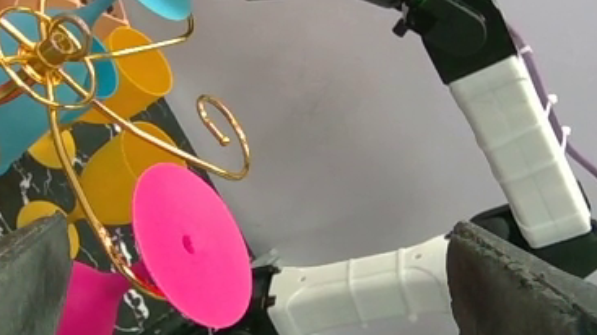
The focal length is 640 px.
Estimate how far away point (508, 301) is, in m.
0.111
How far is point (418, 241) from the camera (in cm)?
88.7
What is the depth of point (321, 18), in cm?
89.1
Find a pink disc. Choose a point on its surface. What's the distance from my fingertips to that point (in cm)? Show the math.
Where the fingertips would meet: at (255, 235), depth ≈ 14.9 cm
Pink disc: at (194, 251), depth ≈ 27.3 cm
Ahead = object depth - fingertip depth = 27.3 - 14.9 = 12.4 cm
Right of the fingertips ≈ -2.8 cm
Down from the fingertips ≈ 2.3 cm
Distance = √(ahead² + right² + down²) = √(12.4² + (-2.8)² + 2.3²) = 12.9 cm
